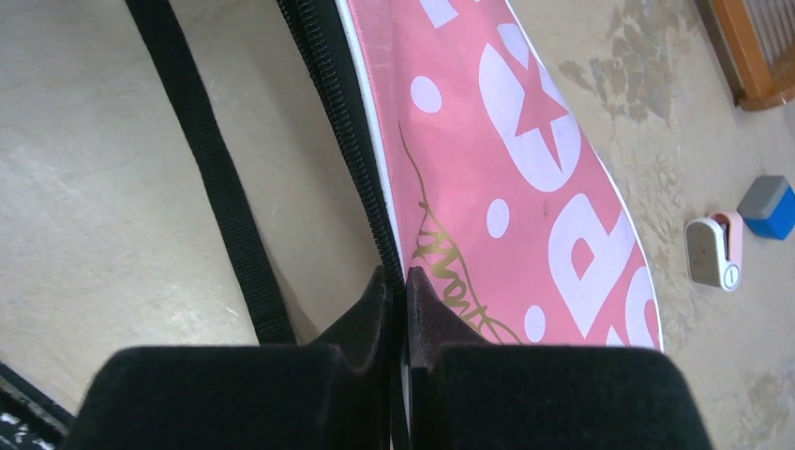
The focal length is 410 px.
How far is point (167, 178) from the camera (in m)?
0.211
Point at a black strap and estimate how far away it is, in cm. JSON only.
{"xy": [158, 28], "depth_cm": 20.2}
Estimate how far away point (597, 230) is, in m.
0.248
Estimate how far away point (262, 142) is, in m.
0.225
